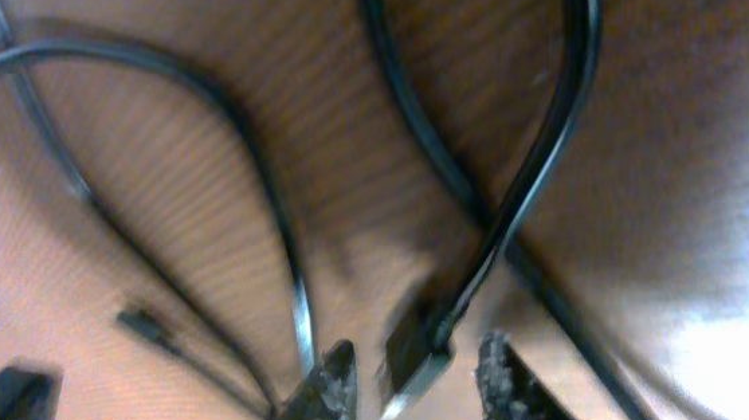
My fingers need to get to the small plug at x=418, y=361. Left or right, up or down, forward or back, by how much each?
2 mm to the right, 6 mm up, 2 mm forward.
